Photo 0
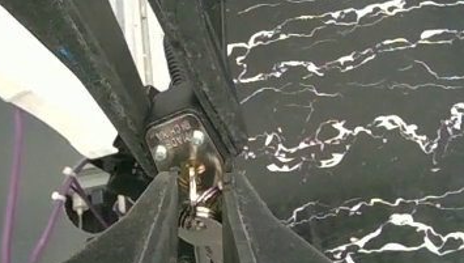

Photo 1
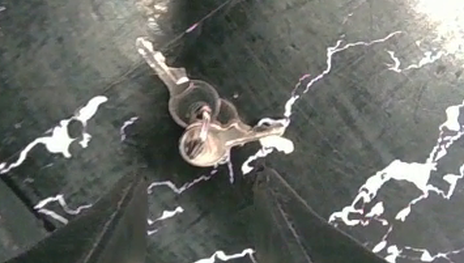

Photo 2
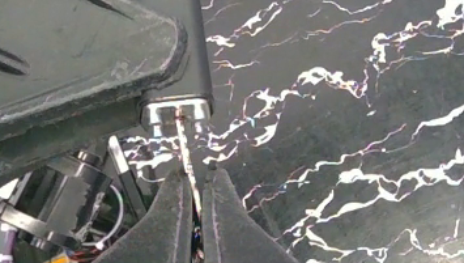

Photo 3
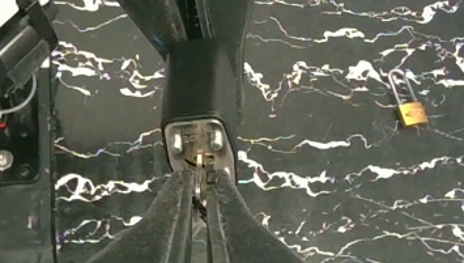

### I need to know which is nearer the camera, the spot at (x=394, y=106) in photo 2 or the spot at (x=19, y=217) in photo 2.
It looks like the spot at (x=19, y=217) in photo 2 is nearer.

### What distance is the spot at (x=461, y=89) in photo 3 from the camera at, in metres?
Maybe 0.70 m.

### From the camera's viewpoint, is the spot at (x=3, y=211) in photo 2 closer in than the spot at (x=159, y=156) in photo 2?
Yep.

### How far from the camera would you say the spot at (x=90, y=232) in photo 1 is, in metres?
Somewhere near 0.10 m.

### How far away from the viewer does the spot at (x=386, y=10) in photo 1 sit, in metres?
0.16 m.

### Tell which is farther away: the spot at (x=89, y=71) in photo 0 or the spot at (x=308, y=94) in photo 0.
It would be the spot at (x=308, y=94) in photo 0.

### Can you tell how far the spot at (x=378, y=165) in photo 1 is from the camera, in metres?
Estimated at 0.18 m.

